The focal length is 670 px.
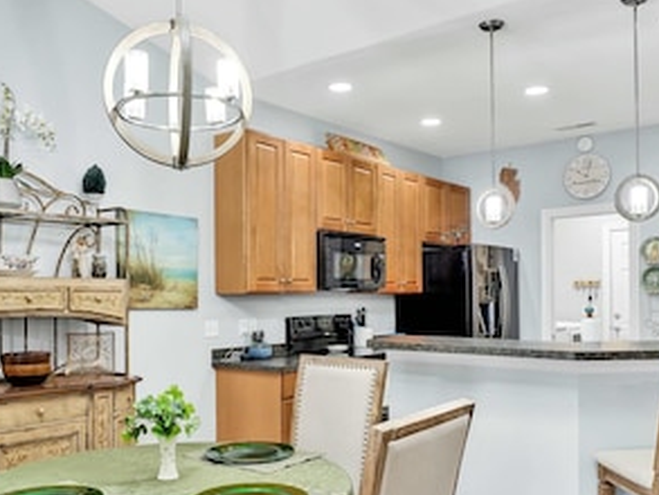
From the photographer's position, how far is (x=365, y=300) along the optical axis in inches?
233

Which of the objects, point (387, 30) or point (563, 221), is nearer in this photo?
point (387, 30)

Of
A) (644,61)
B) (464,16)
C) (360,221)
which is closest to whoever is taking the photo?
(464,16)

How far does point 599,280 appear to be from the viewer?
7050 millimetres

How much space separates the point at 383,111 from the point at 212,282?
189 centimetres

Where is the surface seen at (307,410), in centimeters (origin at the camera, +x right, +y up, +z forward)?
(-9, -65, 260)

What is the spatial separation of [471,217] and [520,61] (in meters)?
2.66

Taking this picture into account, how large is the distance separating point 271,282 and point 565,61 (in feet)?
7.59

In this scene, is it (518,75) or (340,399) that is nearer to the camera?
(340,399)

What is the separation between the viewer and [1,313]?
2984 mm

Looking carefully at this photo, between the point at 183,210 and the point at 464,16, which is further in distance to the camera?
the point at 183,210

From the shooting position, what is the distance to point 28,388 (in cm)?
301

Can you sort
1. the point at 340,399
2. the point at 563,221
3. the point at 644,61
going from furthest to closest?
1. the point at 563,221
2. the point at 644,61
3. the point at 340,399

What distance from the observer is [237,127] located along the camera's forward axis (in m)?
2.27

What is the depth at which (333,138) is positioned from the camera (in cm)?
550

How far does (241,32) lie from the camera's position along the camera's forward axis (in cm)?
403

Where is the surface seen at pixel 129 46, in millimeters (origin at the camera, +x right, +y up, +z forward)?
(-640, 634, 2224)

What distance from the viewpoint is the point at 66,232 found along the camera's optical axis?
3.65 m

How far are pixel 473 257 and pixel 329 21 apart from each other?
8.81ft

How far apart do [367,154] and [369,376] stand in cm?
353

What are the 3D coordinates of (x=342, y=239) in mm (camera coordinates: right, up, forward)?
(100, 44, 5079)

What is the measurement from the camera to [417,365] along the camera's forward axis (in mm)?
3345

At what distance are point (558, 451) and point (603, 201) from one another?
142 inches
